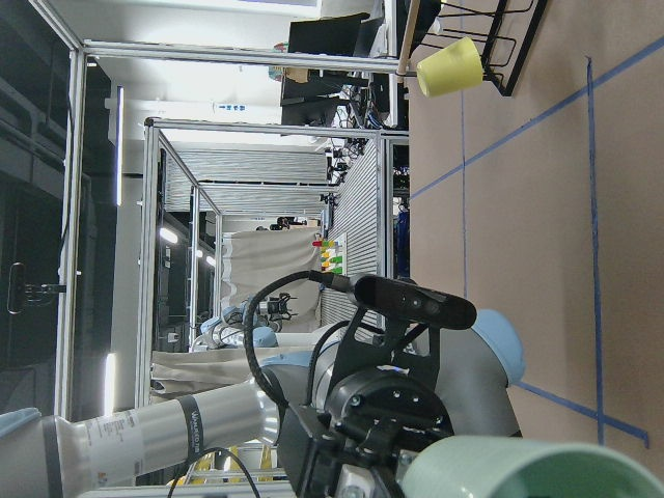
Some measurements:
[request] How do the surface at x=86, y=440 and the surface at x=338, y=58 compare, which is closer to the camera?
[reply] the surface at x=86, y=440
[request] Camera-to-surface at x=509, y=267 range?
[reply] 31.0 inches
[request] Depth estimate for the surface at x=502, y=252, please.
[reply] 32.0 inches
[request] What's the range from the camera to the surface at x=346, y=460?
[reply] 10.1 inches
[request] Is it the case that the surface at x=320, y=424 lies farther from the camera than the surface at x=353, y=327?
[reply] no
